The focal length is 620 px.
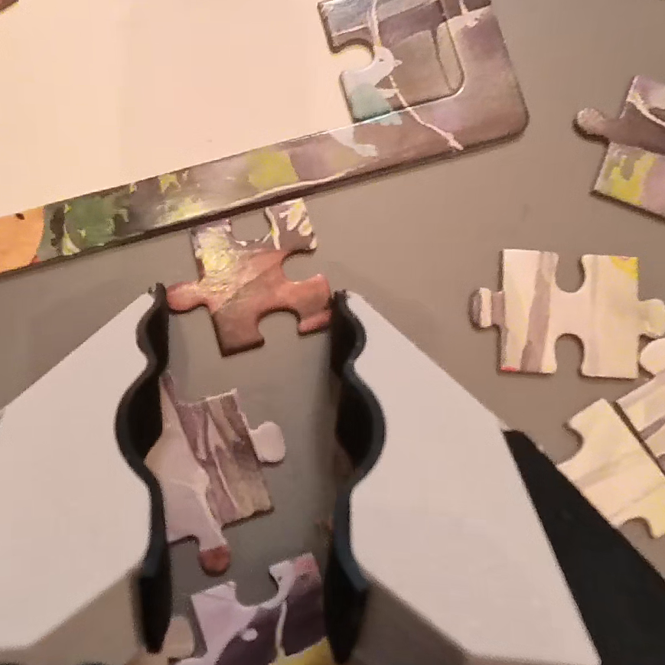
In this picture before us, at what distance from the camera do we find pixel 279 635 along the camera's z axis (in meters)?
0.143

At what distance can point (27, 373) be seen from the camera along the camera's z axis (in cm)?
14.5

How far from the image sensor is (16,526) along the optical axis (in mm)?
71

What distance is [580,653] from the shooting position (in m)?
0.066

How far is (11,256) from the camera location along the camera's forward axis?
14.7cm

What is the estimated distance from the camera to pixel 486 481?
0.282 ft

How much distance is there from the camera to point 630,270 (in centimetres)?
16.8

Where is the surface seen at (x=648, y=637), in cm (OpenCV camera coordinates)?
(3.2, 3.2, 6.8)

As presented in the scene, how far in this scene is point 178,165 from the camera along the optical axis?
0.515 feet

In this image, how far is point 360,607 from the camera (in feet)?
0.237
